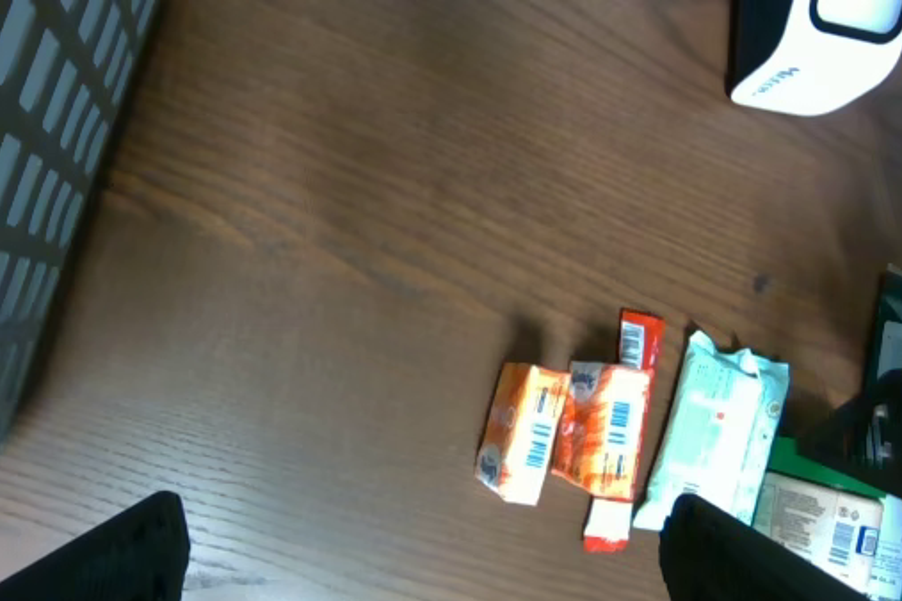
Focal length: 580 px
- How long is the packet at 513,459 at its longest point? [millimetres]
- Taking its longest dimension, the packet at 513,459 measures about 74 mm.
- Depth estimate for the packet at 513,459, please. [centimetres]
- The range from the camera to the packet at 513,459 is 31.2 cm.
